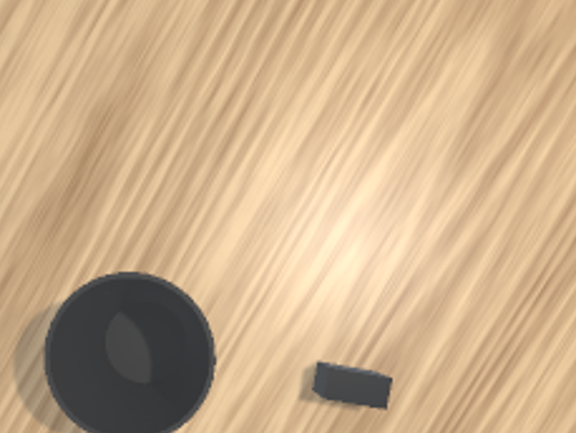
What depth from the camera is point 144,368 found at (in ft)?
1.090

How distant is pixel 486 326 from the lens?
1.260ft

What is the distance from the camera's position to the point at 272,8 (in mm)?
390

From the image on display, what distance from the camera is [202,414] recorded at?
33.9cm

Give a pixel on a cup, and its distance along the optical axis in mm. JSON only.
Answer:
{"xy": [129, 358], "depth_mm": 332}

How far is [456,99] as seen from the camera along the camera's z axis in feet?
1.324

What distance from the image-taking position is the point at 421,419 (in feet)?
1.200

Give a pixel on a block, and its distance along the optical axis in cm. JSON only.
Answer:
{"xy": [353, 386], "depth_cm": 32.9}

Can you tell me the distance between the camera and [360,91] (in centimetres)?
39.3
